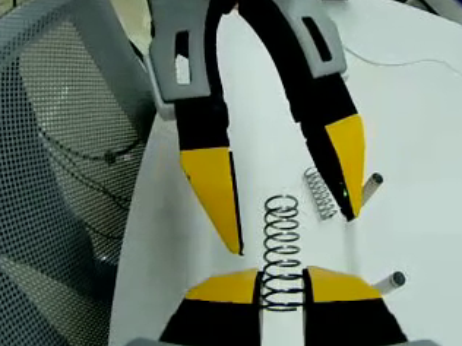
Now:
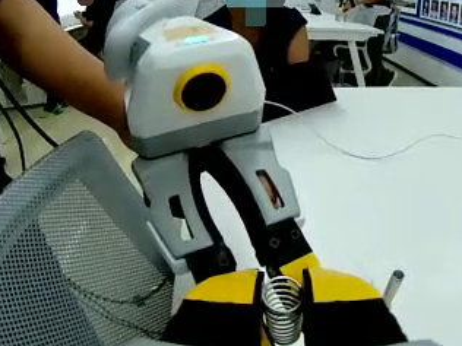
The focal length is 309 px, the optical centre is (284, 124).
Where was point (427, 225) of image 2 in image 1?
[411, 143]
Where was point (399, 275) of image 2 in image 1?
[378, 178]
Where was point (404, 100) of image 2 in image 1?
[414, 19]
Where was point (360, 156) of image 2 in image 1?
[360, 58]
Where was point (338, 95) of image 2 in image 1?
out of view
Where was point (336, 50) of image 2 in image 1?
out of view
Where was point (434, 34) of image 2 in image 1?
out of view
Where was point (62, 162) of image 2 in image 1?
out of view
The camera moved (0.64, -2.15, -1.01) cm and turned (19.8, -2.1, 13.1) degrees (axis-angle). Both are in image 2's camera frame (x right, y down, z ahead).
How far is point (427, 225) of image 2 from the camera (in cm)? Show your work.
Match in image 1: (411, 143)
Lens distortion: too large to triangulate
Depth ≈ 35.7 cm
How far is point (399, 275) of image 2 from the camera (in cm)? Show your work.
Match in image 1: (378, 178)
Lens distortion: too large to triangulate
Depth ≈ 22.5 cm
